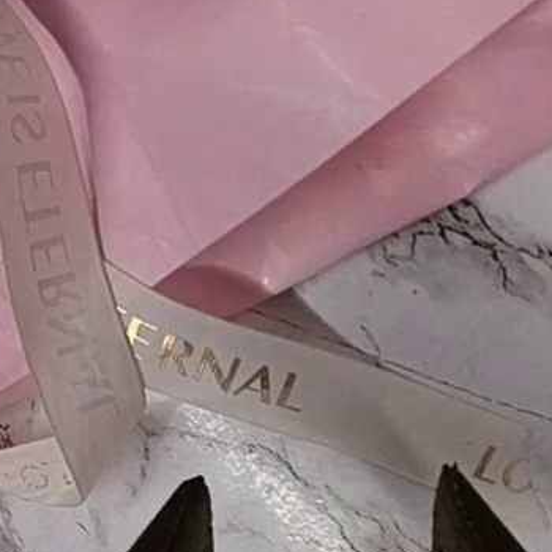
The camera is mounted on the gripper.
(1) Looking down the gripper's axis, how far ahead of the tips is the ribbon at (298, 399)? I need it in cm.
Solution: 3.7 centimetres
